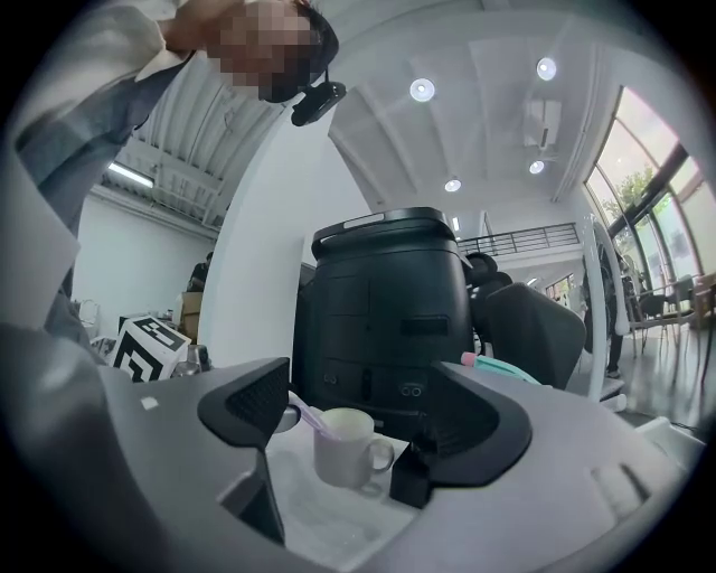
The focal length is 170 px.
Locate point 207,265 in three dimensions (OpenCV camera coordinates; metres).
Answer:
(-2.706, -0.312, 2.415)

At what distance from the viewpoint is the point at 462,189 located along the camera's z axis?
4749 millimetres

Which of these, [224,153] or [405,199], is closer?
[224,153]

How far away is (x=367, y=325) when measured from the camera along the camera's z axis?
1.504 feet

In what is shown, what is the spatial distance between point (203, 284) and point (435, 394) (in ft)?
11.53

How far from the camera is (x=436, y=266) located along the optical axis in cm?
43.9

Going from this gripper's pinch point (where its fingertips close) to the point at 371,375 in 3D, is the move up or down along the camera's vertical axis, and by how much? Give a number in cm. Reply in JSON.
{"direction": "down", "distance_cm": 19.0}

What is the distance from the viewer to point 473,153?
3485 millimetres

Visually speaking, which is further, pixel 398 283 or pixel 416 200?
pixel 416 200

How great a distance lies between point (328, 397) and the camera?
437 mm

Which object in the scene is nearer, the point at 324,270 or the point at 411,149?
the point at 324,270

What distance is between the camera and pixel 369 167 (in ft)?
15.34

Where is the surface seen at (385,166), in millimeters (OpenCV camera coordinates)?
(817, -3631, 4595)

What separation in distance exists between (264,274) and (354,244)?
290mm

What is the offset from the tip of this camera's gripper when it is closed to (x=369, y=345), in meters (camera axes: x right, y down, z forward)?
(0.036, 0.115, 0.333)

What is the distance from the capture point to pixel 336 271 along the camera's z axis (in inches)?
22.10

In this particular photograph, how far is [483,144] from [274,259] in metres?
5.76

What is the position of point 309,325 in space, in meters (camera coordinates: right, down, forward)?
(-0.170, 0.143, 0.555)

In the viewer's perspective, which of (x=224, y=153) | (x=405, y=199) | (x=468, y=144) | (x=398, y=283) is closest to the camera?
(x=398, y=283)

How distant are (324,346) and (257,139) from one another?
1.97 meters

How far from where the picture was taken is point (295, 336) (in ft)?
1.84

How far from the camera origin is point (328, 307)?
53.7 centimetres

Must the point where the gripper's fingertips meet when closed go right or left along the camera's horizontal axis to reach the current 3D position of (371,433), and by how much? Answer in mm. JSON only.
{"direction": "right", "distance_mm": 24}

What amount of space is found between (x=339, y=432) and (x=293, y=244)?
0.52m

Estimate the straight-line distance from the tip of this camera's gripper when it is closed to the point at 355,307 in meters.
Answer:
0.39

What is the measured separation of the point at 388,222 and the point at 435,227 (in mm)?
138

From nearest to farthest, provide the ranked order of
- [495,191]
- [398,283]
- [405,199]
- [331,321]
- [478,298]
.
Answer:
[398,283] → [331,321] → [478,298] → [495,191] → [405,199]
